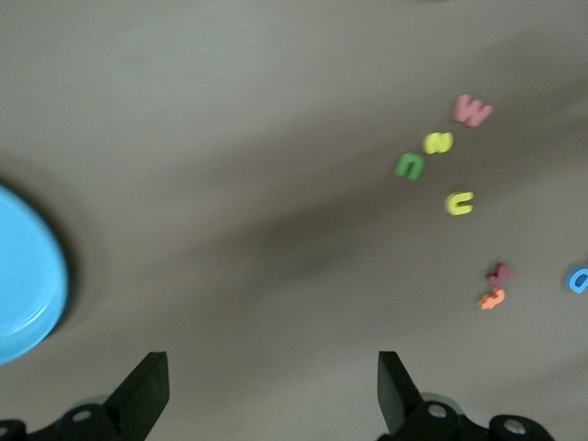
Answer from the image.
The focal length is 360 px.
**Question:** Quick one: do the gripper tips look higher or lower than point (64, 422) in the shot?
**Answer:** higher

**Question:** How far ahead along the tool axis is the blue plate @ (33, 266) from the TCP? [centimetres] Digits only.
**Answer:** 16.5

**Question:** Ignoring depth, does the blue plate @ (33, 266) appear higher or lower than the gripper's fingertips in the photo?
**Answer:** higher

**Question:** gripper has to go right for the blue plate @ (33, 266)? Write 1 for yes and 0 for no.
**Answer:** 0

